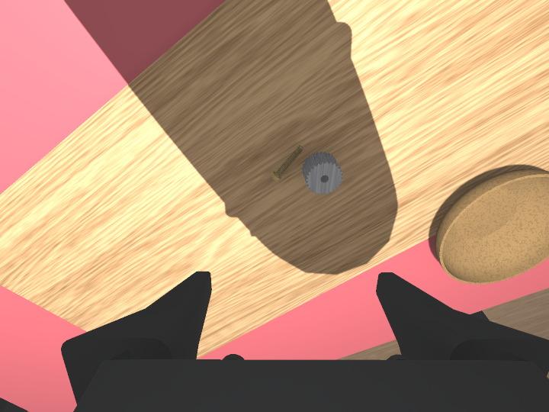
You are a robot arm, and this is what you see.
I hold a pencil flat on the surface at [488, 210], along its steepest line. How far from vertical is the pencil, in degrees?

90°

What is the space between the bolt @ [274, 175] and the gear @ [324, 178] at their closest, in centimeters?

0.9 cm

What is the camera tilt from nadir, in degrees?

34°

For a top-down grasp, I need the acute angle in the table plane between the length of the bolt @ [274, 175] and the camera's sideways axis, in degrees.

51°

